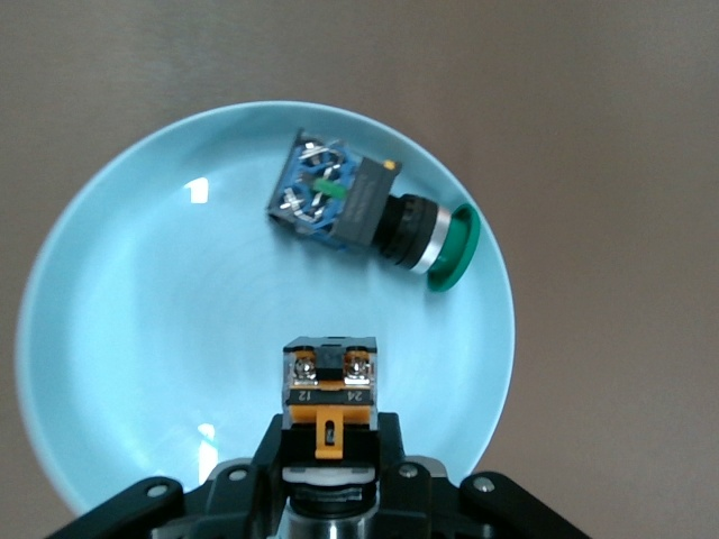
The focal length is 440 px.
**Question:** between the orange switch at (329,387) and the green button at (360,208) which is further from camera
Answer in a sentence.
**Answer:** Between the green button at (360,208) and the orange switch at (329,387), the one that lies farther from the camera is the green button.

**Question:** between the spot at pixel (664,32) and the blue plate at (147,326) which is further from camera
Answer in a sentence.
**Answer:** Between the blue plate at (147,326) and the spot at pixel (664,32), the one that lies farther from the camera is the spot at pixel (664,32).

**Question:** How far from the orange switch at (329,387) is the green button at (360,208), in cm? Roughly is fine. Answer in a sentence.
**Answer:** From the green button at (360,208) to the orange switch at (329,387) it is 6 cm.

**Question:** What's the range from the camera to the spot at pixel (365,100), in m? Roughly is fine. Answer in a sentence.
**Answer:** From the lens, the spot at pixel (365,100) is about 0.19 m away.

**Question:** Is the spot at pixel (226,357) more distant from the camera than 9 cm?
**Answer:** yes

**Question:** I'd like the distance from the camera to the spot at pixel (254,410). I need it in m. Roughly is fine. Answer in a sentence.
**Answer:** Looking through the camera, the spot at pixel (254,410) is about 0.18 m away.

